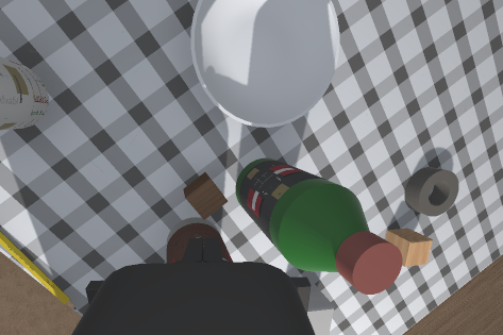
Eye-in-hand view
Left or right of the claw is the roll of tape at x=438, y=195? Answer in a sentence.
In the photo, the roll of tape at x=438, y=195 is found to the right of the gripper.

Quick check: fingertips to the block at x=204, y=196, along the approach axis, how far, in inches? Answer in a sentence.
Counting only the direction the gripper points, the block at x=204, y=196 is ahead of the jaw tips by 2.9 in.

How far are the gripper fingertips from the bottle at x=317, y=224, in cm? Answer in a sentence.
Measured at the fingertips, my distance to the bottle at x=317, y=224 is 7.1 cm.

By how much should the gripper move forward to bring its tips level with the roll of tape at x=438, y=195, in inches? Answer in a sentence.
Counting only the direction the gripper points, the roll of tape at x=438, y=195 is ahead of the jaw tips by 6.0 in.

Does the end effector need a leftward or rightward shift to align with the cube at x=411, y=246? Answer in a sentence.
With the gripper as reference, the cube at x=411, y=246 sits to the right.

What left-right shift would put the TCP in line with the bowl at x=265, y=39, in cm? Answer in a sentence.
In the left-right direction, the bowl at x=265, y=39 is displaced from the claw by 5.4 cm right.

